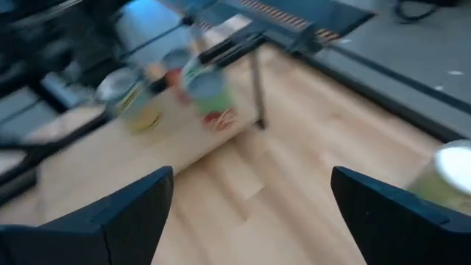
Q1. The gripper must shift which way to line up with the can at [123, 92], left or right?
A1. left

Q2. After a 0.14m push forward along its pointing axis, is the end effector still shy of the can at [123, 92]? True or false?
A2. true

